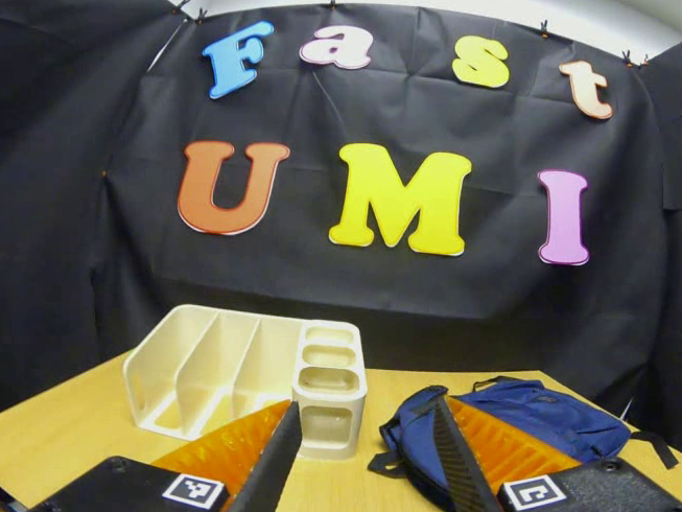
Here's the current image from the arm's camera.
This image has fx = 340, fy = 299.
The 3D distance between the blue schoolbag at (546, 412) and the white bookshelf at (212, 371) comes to 56.4 cm.
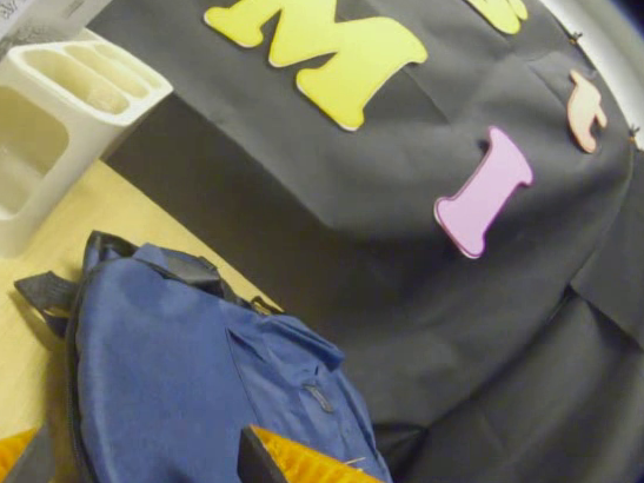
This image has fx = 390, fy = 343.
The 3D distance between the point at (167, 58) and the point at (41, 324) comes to 60.8 cm.
